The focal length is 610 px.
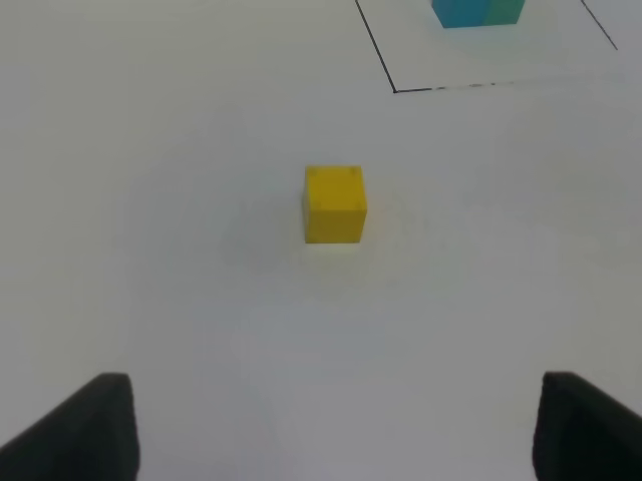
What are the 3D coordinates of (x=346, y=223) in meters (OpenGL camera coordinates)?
(0.014, 0.014, -0.424)

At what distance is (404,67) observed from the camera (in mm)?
570

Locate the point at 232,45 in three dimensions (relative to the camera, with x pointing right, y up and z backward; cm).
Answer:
(-8.8, 18.6, -57.1)

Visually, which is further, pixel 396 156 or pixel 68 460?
pixel 396 156

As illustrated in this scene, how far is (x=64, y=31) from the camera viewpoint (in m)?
0.567

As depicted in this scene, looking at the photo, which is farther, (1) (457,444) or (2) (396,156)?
(2) (396,156)

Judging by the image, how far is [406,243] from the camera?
449 mm

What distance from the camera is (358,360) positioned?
1.277ft

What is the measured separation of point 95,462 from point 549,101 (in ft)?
1.793

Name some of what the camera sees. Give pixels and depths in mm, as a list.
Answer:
- yellow cube (333, 204): 412 mm

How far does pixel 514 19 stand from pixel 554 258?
288mm

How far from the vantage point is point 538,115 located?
542mm

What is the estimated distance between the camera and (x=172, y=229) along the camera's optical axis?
0.440 m

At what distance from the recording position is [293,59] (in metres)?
0.565

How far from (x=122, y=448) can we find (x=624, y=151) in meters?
0.527

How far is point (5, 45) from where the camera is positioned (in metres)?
0.549

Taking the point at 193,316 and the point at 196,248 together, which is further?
the point at 196,248

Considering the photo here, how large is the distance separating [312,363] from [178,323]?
3.59 inches
